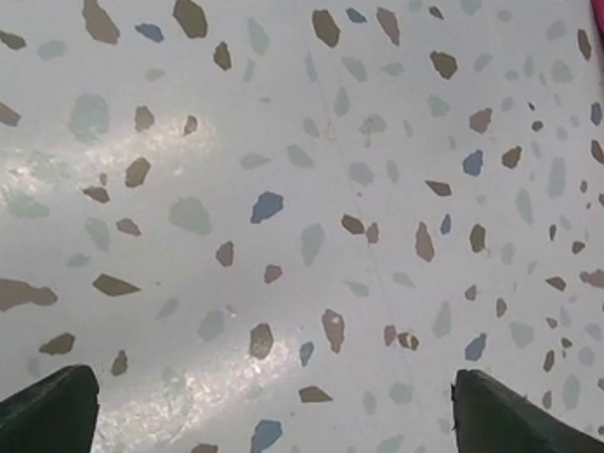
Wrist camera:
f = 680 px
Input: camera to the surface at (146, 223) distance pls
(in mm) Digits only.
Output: 281
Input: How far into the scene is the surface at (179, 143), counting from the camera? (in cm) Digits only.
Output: 29.2
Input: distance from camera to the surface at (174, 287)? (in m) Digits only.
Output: 0.284
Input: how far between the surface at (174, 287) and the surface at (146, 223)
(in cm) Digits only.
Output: 2.9
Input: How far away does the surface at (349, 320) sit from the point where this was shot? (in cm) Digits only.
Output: 32.7
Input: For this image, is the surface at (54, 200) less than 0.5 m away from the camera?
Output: Yes.
